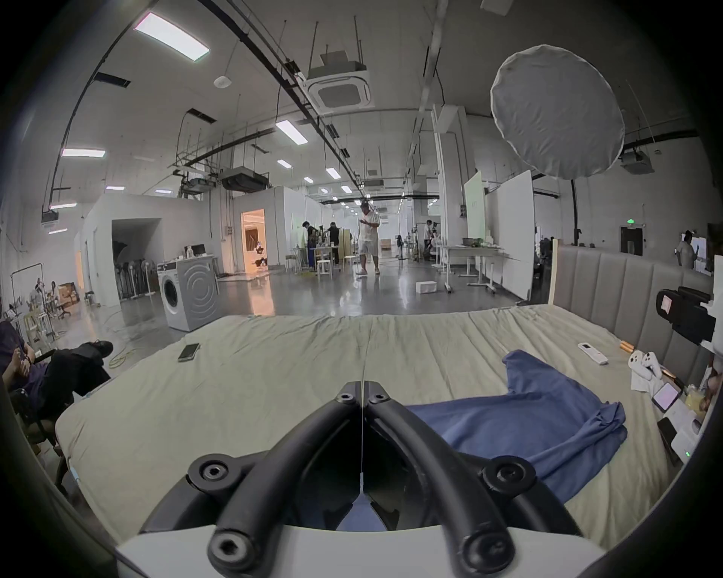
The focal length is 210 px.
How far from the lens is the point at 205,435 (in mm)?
307

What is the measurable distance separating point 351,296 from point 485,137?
702.4cm

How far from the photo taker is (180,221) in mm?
5136

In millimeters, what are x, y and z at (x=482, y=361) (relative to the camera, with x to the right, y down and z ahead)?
(365, 218, 562)

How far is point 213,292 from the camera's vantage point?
2.284 meters

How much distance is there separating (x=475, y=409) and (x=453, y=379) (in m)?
0.129

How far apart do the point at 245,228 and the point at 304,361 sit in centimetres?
791.3

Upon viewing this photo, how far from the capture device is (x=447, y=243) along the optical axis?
18.305 feet

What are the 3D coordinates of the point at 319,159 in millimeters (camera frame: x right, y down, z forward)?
(-1541, -4707, 6743)

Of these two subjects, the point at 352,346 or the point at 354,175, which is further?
the point at 354,175

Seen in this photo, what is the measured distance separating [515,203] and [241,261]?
7.969 metres

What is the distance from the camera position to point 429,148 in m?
5.903

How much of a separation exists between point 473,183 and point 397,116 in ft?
12.281

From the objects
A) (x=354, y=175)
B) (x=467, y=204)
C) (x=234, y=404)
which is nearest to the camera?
(x=234, y=404)

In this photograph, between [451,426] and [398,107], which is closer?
[451,426]

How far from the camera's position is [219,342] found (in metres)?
0.762

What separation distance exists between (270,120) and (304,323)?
6130 mm

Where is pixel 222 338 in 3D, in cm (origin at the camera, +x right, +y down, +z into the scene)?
(-62.0, 21.4, 81.1)

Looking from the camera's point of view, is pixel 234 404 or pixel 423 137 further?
pixel 423 137

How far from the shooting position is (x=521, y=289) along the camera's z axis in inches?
97.60

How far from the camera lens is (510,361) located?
48.6cm

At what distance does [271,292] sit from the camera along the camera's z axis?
159.54 inches

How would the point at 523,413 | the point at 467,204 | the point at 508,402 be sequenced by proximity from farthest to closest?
1. the point at 467,204
2. the point at 508,402
3. the point at 523,413
